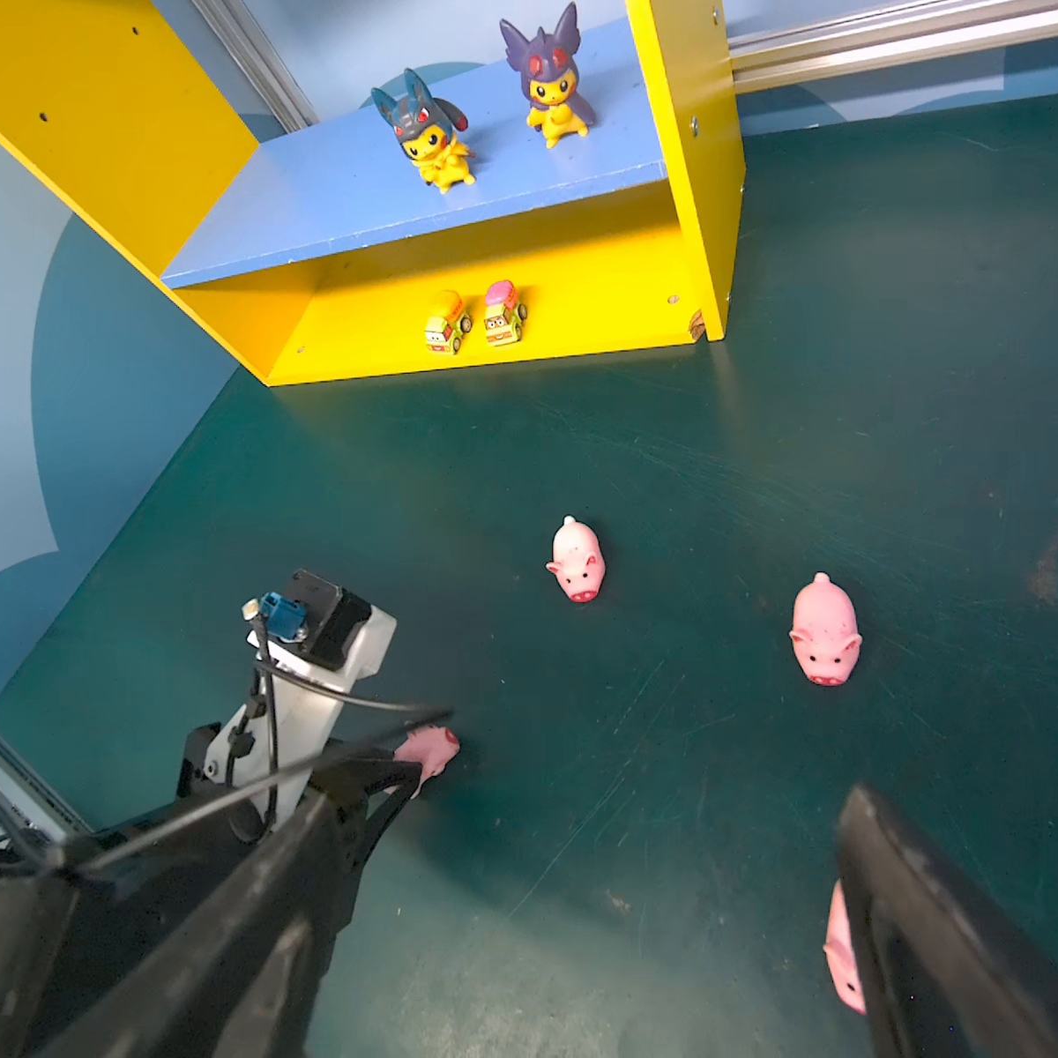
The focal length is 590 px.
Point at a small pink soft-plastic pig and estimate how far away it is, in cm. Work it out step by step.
Pixel: (824, 619)
Edges: (791, 638), (855, 621)
Size in the image = sqrt((855 - 791)**2 + (638 - 621)**2) = 66 px
Actual size ~ 3.4 cm
Distance = focal length * actual size / size in the image = 590 * 3.4 / 66 = 30.4 cm
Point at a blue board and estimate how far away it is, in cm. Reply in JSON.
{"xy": [331, 192], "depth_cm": 52.1}
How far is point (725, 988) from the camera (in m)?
0.268
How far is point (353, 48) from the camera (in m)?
0.677
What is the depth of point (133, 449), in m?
0.649
